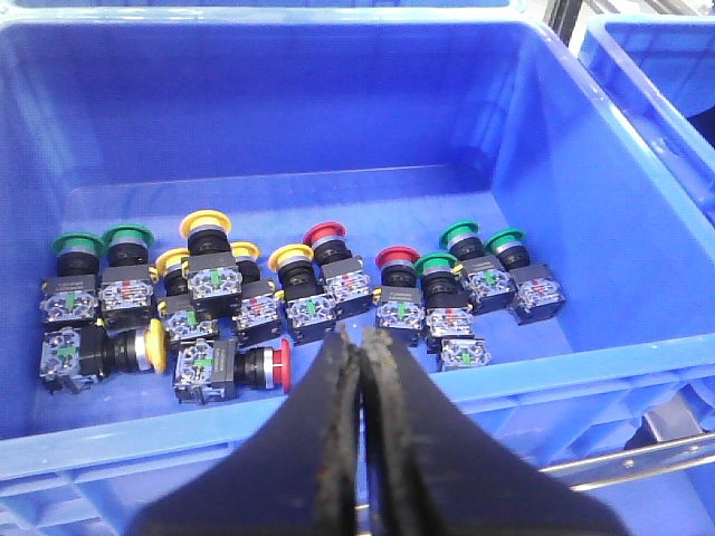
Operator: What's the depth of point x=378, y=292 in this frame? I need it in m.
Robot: The range from the camera to point x=378, y=292 is 0.434 meters.
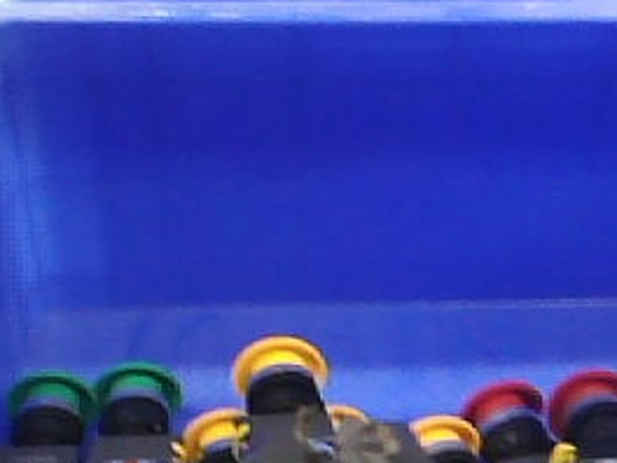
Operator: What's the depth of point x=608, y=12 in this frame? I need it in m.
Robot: The range from the camera to point x=608, y=12 is 0.503 meters.
